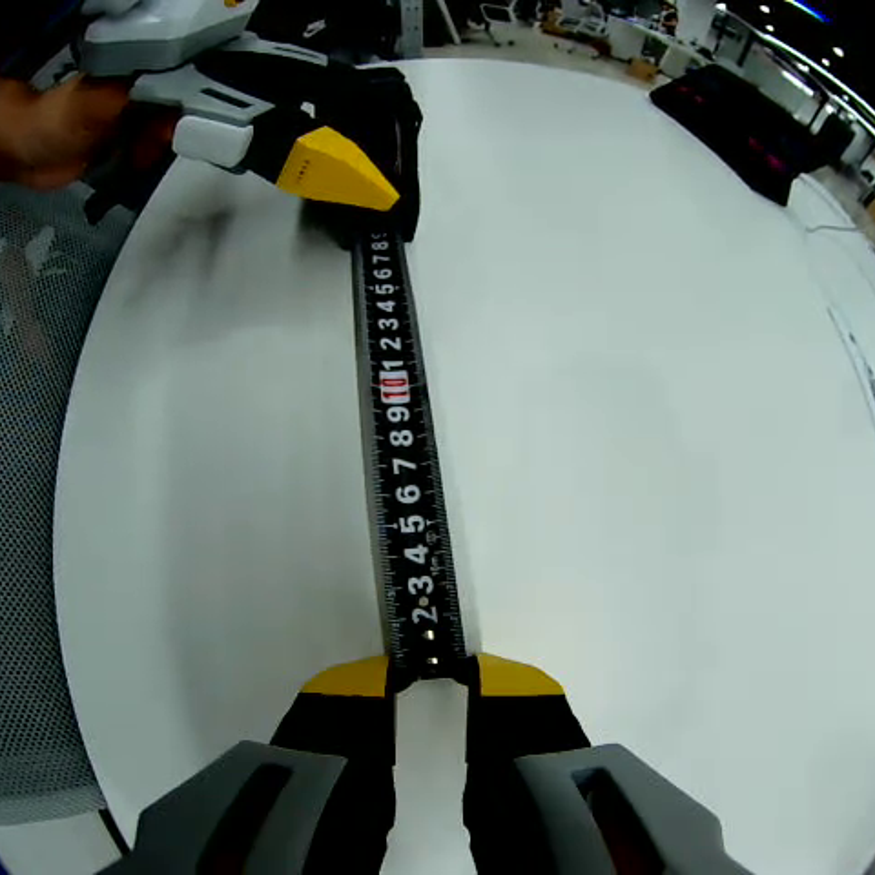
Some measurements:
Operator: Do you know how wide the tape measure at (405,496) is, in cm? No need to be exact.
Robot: Roughly 2 centimeters.
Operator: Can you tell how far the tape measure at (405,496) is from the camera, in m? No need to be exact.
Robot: Around 0.12 meters.
